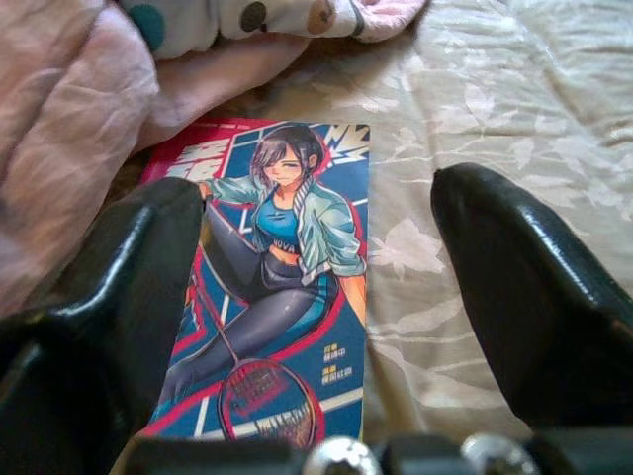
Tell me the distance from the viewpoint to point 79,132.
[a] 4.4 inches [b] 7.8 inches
b

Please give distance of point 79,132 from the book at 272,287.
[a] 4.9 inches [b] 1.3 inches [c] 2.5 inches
a

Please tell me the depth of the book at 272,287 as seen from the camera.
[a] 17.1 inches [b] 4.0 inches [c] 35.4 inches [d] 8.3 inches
d

